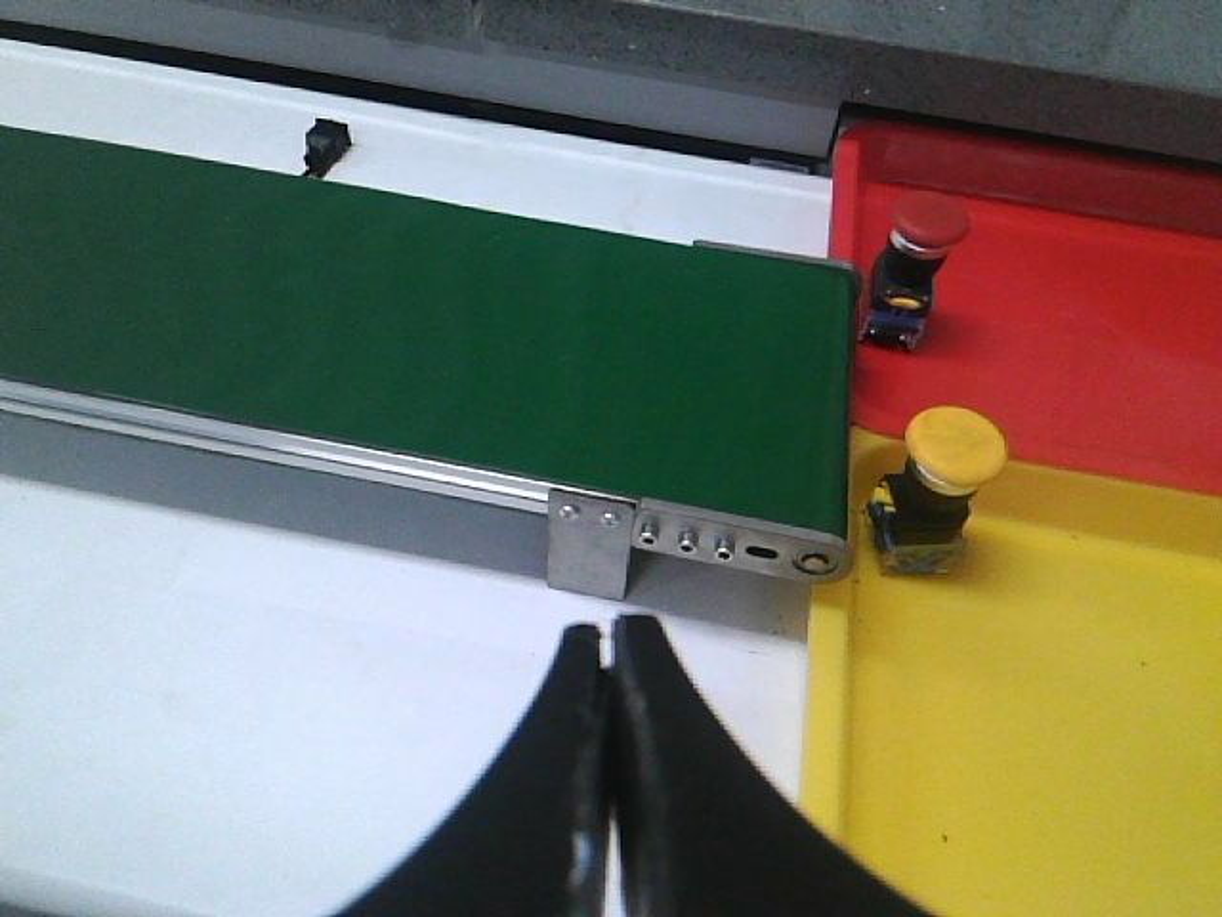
(1) How far back from the lens is the red tray at <1089, 344>? Measure in m.
Solution: Around 0.508 m
(2) Quick check: the yellow button at <953, 453> wider than 0.02 m? (yes/no)
Solution: Yes
